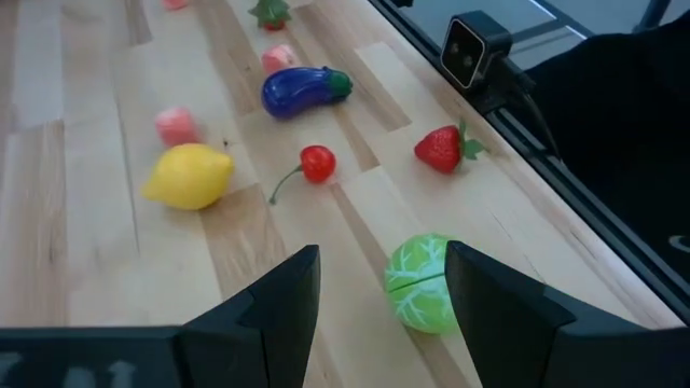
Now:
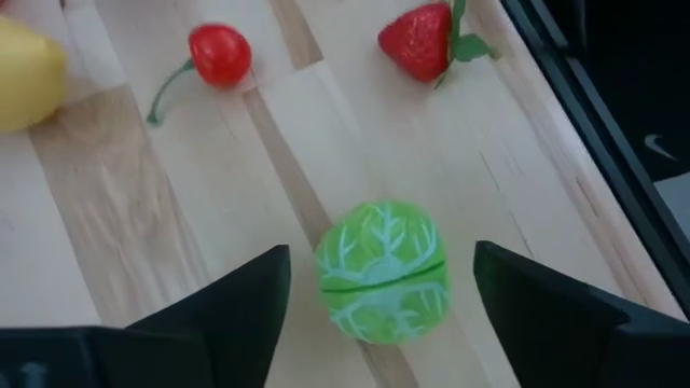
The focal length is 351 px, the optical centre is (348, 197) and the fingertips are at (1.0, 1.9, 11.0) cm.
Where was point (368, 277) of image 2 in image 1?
[421, 274]
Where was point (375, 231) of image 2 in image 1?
[423, 246]
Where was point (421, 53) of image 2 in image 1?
[442, 153]
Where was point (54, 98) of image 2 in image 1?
[220, 191]
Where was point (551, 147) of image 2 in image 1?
[547, 212]
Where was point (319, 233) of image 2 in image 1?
[383, 270]
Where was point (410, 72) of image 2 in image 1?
[436, 168]
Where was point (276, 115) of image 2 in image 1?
[351, 198]
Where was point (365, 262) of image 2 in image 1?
[418, 265]
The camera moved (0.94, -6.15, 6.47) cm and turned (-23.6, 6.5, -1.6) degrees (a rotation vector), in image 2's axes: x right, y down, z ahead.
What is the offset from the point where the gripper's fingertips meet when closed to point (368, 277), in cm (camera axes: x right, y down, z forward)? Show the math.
Same point in image 1: (421, 274)
Lens distortion: small
Corrected for the turn = (421, 274) rotated by (23.6, -6.5, 1.6) degrees = (379, 129)
Disparity in y = 129 - 277 = -148 px
Pixels from centre = 129 - 197 = -68 px
Depth = (focal length * move down - pixels from centre * move ahead) / disparity = (351 * (-6.15) - (-68) * 6.47) / (-148) = (-2158.65 - (-439.96)) / (-148) = -1718.69 / (-148) = 11.6 cm
Right of the camera = (x - centre x) * depth / focal length = (368 - 348) * 11.6 / 351 = 0.7 cm
Down from the camera = (y - centre y) * depth / focal length = (277 - 197) * 11.6 / 351 = 2.6 cm
From the fingertips = (right, down, depth) - fingertips = (0.7, 2.6, 11.6) - (1.0, 1.9, 11.0) = (-0.3, 0.7, 0.6) cm
If I closed now, would that point be between the fingertips? yes
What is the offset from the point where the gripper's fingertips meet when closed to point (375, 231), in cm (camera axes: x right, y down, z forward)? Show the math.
Same point in image 1: (423, 246)
Lens distortion: small
Corrected for the turn = (423, 246) rotated by (23.6, -6.5, 1.6) degrees = (384, 101)
Disparity in y = 101 - 231 = -130 px
Pixels from centre = 101 - 197 = -96 px
Depth = (focal length * move down - pixels from centre * move ahead) / disparity = (351 * (-6.15) - (-96) * 6.47) / (-130) = (-2158.65 - (-621.12)) / (-130) = -1537.53 / (-130) = 11.8 cm
Right of the camera = (x - centre x) * depth / focal length = (375 - 348) * 11.8 / 351 = 0.9 cm
Down from the camera = (y - centre y) * depth / focal length = (231 - 197) * 11.8 / 351 = 1.1 cm
From the fingertips = (right, down, depth) - fingertips = (0.9, 1.1, 11.8) - (1.0, 1.9, 11.0) = (-0.1, -0.8, 0.8) cm
If I closed now, would that point be between the fingertips? maybe
